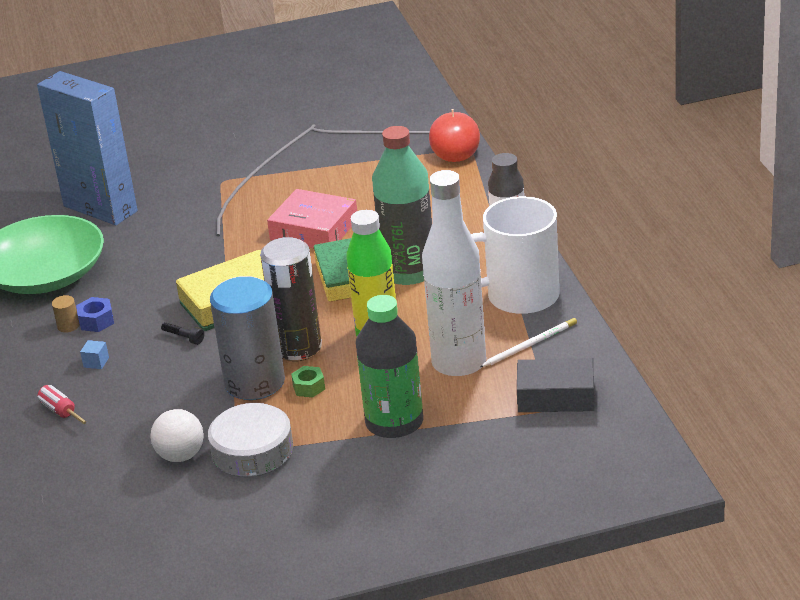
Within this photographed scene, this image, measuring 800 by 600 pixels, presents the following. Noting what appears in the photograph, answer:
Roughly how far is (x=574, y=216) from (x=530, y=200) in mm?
1782

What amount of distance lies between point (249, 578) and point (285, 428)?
187 millimetres

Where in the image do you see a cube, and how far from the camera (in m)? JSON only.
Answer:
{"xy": [94, 354], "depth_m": 2.022}

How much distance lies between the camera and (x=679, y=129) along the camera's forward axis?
13.402 ft

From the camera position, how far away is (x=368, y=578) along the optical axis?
5.642ft

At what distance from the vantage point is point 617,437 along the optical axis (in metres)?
1.86

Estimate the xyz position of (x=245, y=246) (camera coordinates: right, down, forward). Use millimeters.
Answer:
(-188, -65, 2216)

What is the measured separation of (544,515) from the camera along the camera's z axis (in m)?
1.77

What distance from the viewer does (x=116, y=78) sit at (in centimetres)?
261.3

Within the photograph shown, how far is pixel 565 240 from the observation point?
3751 mm

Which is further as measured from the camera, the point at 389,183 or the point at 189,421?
the point at 389,183

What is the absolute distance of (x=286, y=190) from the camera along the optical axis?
2.32m

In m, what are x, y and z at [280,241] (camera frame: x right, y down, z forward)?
(-0.129, -0.063, 1.968)

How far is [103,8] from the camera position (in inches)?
191.41

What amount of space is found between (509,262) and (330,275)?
218mm

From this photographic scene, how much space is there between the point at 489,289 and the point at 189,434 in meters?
0.41

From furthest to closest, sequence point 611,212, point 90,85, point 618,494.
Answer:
point 611,212 > point 90,85 > point 618,494

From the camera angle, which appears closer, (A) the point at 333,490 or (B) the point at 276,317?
(A) the point at 333,490
